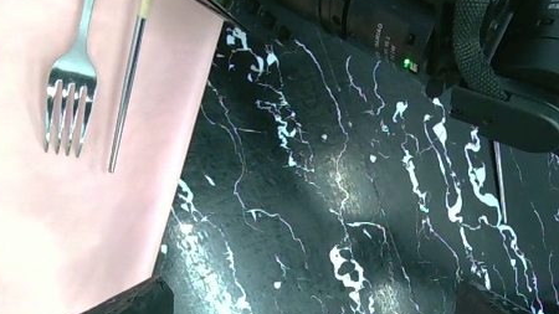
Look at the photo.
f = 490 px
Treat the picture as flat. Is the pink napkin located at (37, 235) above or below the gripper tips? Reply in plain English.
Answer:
In the picture, the pink napkin located at (37, 235) is above the gripper tips.
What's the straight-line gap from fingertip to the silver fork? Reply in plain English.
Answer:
The distance separating the silver fork from the fingertips is 0.250m.
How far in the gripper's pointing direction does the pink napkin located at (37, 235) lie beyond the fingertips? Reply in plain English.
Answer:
The axial distance from the jaws to the pink napkin is 0.110m.
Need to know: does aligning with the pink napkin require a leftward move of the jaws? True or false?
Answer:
True
